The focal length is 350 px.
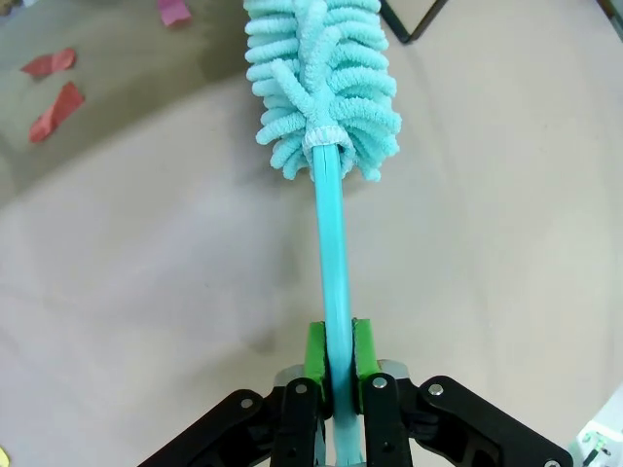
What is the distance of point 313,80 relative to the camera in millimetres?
120

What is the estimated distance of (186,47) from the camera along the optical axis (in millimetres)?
212

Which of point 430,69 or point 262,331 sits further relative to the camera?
point 430,69

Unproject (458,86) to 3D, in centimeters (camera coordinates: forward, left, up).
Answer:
(24.5, -11.2, 12.1)

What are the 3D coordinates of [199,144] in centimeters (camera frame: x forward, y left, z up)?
(20.8, 7.3, 6.0)

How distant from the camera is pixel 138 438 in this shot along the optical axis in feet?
0.61

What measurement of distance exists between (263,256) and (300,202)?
0.130 ft

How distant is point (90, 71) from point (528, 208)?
350mm

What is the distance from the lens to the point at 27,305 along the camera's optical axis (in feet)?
0.58

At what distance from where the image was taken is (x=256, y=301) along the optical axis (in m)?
0.21

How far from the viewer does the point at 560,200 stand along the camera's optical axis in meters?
0.26

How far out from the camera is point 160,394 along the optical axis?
19.1 centimetres

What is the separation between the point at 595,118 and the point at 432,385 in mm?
368

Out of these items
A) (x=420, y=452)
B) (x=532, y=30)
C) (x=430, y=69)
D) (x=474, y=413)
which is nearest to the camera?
(x=474, y=413)

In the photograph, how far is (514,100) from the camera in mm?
256

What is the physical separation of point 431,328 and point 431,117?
0.490 feet

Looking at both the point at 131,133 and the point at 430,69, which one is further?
the point at 430,69

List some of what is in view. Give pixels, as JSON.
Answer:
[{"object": "pink scrap", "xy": [173, 11]}]
